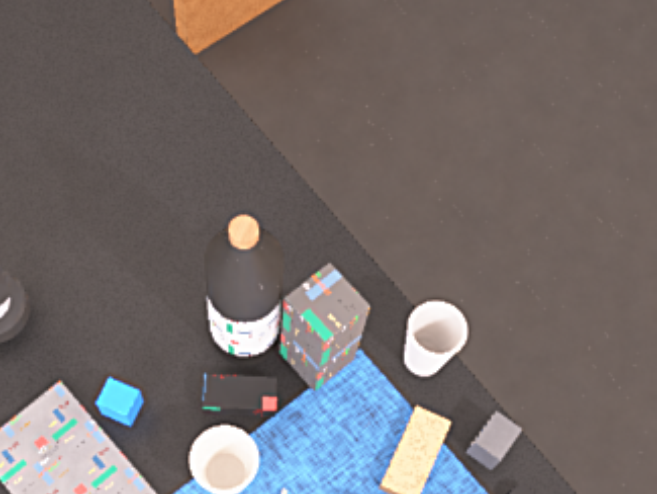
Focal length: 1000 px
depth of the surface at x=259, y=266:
105 centimetres
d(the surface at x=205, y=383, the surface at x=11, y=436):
25 centimetres
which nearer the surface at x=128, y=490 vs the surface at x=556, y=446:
The surface at x=128, y=490
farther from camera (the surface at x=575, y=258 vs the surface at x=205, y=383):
The surface at x=575, y=258
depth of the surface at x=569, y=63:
255 centimetres
